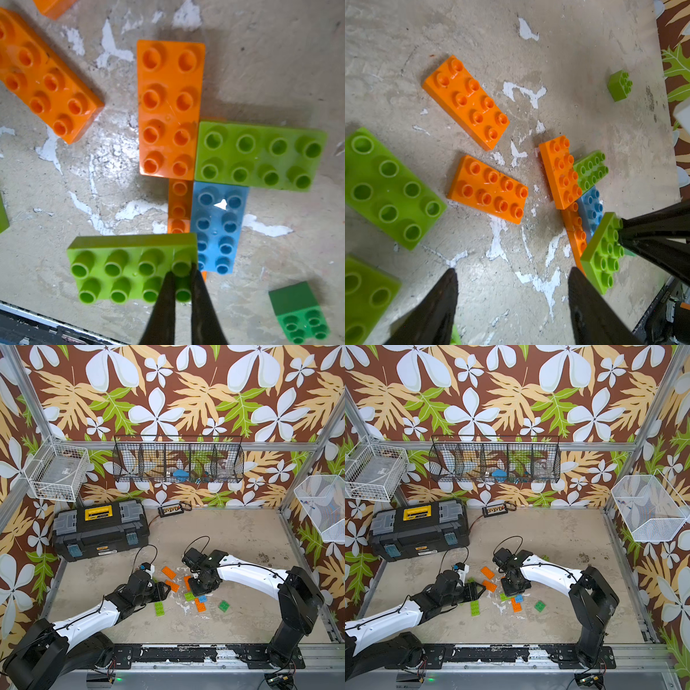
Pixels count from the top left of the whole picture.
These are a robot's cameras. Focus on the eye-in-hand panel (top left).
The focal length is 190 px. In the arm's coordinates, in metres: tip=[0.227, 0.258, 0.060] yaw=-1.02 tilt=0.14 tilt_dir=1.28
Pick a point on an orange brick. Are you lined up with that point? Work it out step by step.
Orange brick: pixel (171, 110)
Spot straight below the gripper: (187, 231)
Offset right in the image ~ -0.009 m
Offset up in the image ~ 0.073 m
Image right, in the arm's axes = (cos(yaw), sin(yaw)) = (cos(-1.02), sin(-1.02)) = (0.523, -0.852)
Image up, in the arm's axes = (-sin(yaw), cos(yaw)) = (0.852, 0.523)
Move = offset right * image right + offset up * image up = -0.009 * (0.523, -0.852) + 0.073 * (0.852, 0.523) = (0.057, 0.046) m
New position = tip + move = (0.227, 0.258) + (0.057, 0.046) = (0.284, 0.304) m
Distance to move = sqrt(0.057**2 + 0.046**2) = 0.073 m
Lined up (within 0.02 m)? 0.073 >= 0.02, so no
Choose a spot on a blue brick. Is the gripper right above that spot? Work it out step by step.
Blue brick: pixel (218, 230)
Spot straight below the gripper: (187, 231)
Offset right in the image ~ 0.020 m
Offset up in the image ~ 0.006 m
Image right, in the arm's axes = (cos(yaw), sin(yaw)) = (cos(-1.02), sin(-1.02)) = (0.523, -0.852)
Image up, in the arm's axes = (-sin(yaw), cos(yaw)) = (0.852, 0.523)
Move = offset right * image right + offset up * image up = 0.020 * (0.523, -0.852) + 0.006 * (0.852, 0.523) = (0.016, -0.014) m
New position = tip + move = (0.227, 0.258) + (0.016, -0.014) = (0.243, 0.244) m
Distance to move = sqrt(0.016**2 + (-0.014)**2) = 0.021 m
Lined up (within 0.02 m)? 0.021 >= 0.02, so no
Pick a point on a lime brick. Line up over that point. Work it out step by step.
Lime brick: pixel (260, 155)
Spot straight below the gripper: (187, 231)
Offset right in the image ~ 0.037 m
Offset up in the image ~ 0.053 m
Image right, in the arm's axes = (cos(yaw), sin(yaw)) = (cos(-1.02), sin(-1.02)) = (0.523, -0.852)
Image up, in the arm's axes = (-sin(yaw), cos(yaw)) = (0.852, 0.523)
Move = offset right * image right + offset up * image up = 0.037 * (0.523, -0.852) + 0.053 * (0.852, 0.523) = (0.065, -0.004) m
New position = tip + move = (0.227, 0.258) + (0.065, -0.004) = (0.292, 0.254) m
Distance to move = sqrt(0.065**2 + (-0.004)**2) = 0.065 m
Lined up to begin with (within 0.02 m)? 0.065 >= 0.02, so no
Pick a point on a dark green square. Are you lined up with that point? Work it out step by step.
Dark green square: pixel (297, 310)
Spot straight below the gripper: (187, 231)
Offset right in the image ~ 0.083 m
Offset up in the image ~ -0.058 m
Image right, in the arm's axes = (cos(yaw), sin(yaw)) = (cos(-1.02), sin(-1.02)) = (0.523, -0.852)
Image up, in the arm's axes = (-sin(yaw), cos(yaw)) = (0.852, 0.523)
Move = offset right * image right + offset up * image up = 0.083 * (0.523, -0.852) + (-0.058) * (0.852, 0.523) = (-0.006, -0.101) m
New position = tip + move = (0.227, 0.258) + (-0.006, -0.101) = (0.221, 0.157) m
Distance to move = sqrt((-0.006)**2 + (-0.101)**2) = 0.101 m
Lined up (within 0.02 m)? 0.101 >= 0.02, so no
